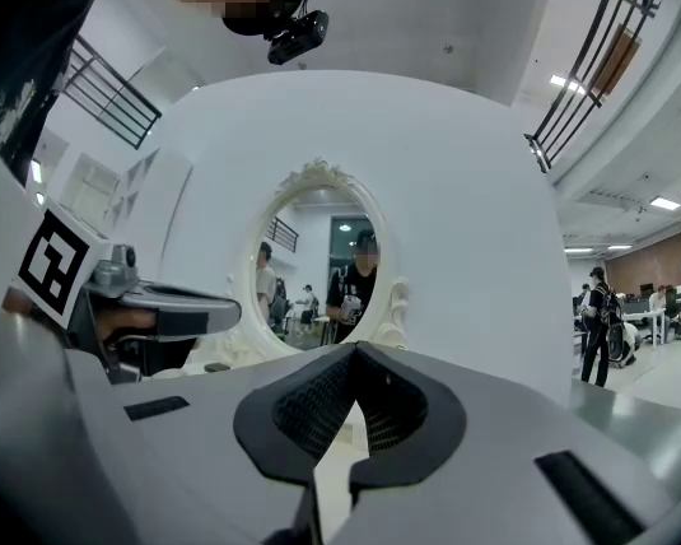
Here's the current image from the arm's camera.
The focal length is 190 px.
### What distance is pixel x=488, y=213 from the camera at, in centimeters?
48.4 centimeters.

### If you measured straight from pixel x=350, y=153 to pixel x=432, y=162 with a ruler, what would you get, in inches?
11.7 inches.

